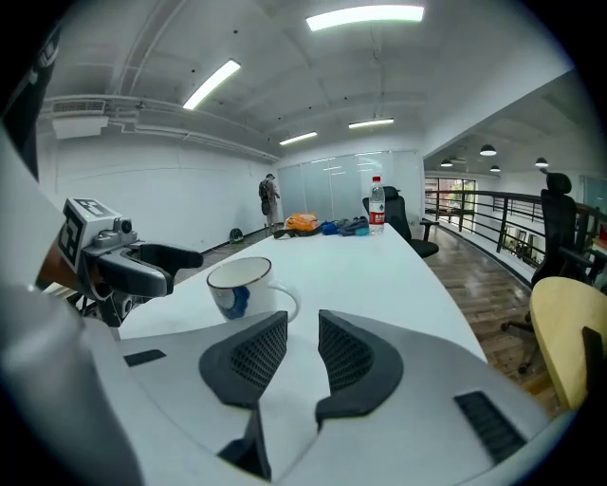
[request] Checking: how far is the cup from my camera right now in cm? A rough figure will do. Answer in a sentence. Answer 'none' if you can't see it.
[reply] The distance from the camera to the cup is 14 cm.
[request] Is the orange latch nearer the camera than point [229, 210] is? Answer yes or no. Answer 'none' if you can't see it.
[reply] none
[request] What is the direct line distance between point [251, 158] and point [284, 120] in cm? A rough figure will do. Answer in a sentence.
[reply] In the real scene, point [251, 158] and point [284, 120] are separated by 177 cm, point to point.
